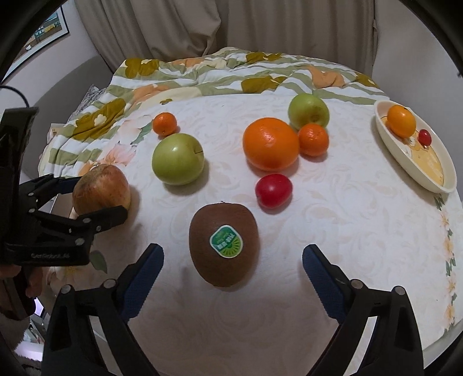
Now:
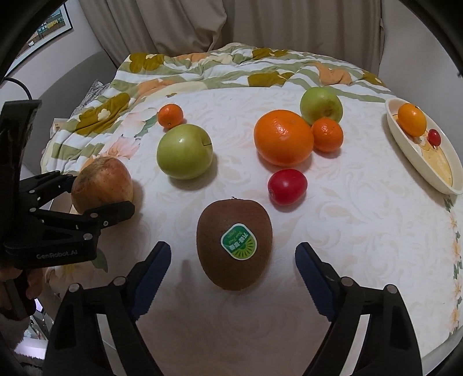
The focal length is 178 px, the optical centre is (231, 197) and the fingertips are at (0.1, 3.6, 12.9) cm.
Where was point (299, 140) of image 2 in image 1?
[284, 146]
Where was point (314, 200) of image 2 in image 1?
[301, 202]
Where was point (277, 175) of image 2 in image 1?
[264, 180]
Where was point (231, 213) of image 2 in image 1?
[219, 216]
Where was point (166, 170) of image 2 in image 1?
[161, 177]
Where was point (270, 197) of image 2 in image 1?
[257, 201]
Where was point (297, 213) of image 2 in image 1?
[283, 215]
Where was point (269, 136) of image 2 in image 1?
[256, 143]
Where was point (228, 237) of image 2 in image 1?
[216, 238]
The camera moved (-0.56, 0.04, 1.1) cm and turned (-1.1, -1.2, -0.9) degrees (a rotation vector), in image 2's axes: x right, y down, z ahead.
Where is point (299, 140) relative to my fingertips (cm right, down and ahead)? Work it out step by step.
Match in image 1: (284, 146)
Lens distortion: too large to triangulate
Depth by eye ≈ 13.6 cm
Right of the camera ≈ 5.7 cm
Down from the camera ≈ -4.8 cm
Offset = (right, down, depth) − fingertips = (5.7, -4.8, 13.6) − (0.1, 3.6, 12.9) = (5.6, -8.4, 0.7) cm
Between the fingers? no
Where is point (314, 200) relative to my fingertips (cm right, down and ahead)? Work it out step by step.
Match in image 1: (301, 202)
Lens distortion: small
With the camera's turn undone = (301, 202) rotated by (1.1, 1.2, 0.9) degrees = (305, 200)
Disparity in x = 305 − 314 = -9 px, too small to triangulate
Depth by eye ≈ 14.6 cm
Right of the camera ≈ 7.4 cm
Down from the camera ≈ 0.2 cm
Offset = (right, down, depth) − fingertips = (7.4, 0.2, 14.6) − (0.1, 3.6, 12.9) = (7.3, -3.4, 1.7) cm
Between the fingers? no
